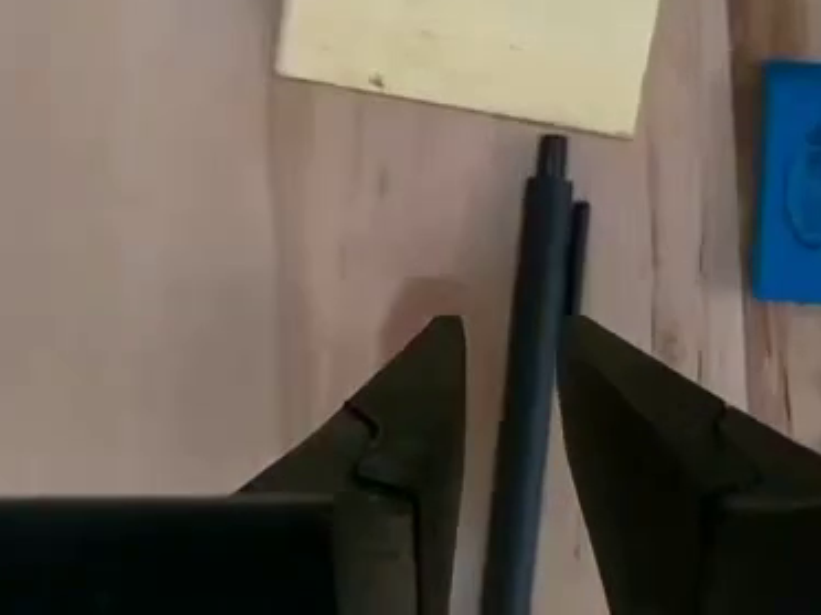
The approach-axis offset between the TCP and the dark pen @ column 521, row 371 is 0.026 m.
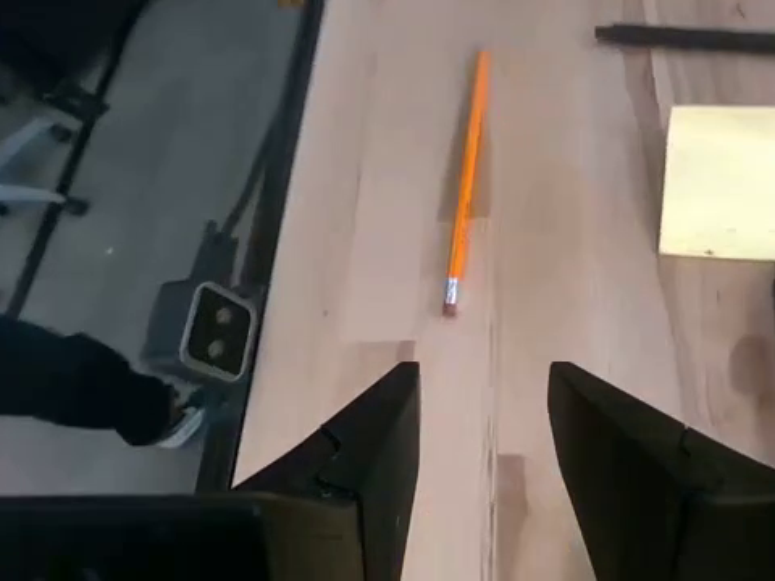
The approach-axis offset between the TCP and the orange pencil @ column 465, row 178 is 0.205 m.
